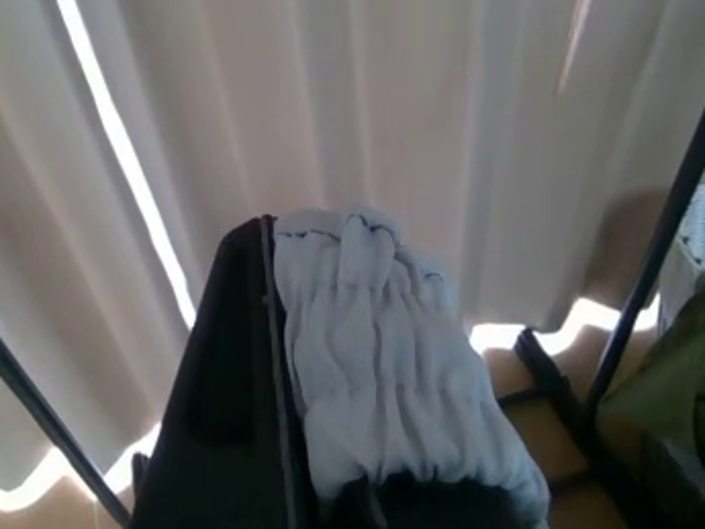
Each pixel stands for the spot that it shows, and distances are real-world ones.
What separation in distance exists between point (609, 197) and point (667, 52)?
243 mm

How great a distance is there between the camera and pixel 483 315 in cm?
123.1

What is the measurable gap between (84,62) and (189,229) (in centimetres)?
25.9

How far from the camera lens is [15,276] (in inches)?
30.24

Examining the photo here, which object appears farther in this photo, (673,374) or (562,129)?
(562,129)

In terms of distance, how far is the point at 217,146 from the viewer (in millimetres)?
756

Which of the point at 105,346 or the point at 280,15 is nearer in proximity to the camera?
the point at 280,15

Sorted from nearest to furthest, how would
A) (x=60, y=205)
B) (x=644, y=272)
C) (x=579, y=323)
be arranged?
(x=60, y=205) < (x=644, y=272) < (x=579, y=323)

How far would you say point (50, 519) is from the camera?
1.113 m

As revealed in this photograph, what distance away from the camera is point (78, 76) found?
0.591 meters

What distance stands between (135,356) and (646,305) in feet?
2.395

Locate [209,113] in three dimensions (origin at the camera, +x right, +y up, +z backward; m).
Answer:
(-0.158, 0.168, -0.721)

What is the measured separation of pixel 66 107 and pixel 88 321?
1.329ft

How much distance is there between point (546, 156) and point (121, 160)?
571 millimetres

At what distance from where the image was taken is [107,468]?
44.97 inches

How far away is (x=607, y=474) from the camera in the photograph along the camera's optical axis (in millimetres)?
1127

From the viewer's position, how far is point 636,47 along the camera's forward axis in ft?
2.792

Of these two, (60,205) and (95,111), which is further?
(60,205)

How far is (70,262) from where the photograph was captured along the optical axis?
830 millimetres

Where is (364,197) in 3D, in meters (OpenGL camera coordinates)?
(0.013, 0.090, -0.894)

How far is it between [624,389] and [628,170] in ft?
1.091

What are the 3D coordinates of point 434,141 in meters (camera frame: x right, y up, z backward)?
(0.097, 0.152, -0.852)

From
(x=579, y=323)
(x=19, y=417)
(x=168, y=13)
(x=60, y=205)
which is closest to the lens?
(x=168, y=13)
